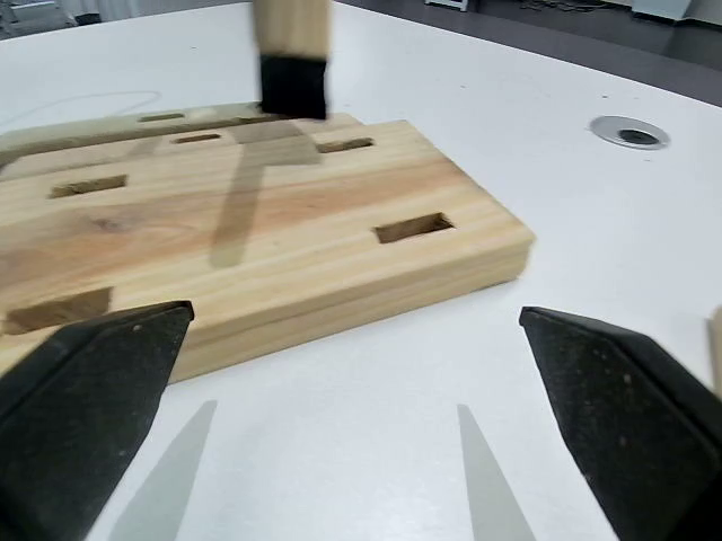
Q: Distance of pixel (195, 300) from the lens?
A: It's 12.4 cm away.
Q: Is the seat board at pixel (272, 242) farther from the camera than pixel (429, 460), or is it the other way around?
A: The seat board at pixel (272, 242) sits farther back.
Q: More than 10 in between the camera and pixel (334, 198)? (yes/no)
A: No
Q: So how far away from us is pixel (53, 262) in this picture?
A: Maybe 13.6 cm.
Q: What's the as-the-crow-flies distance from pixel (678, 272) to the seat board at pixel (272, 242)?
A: ~20.1 cm
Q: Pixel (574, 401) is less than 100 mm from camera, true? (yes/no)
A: Yes
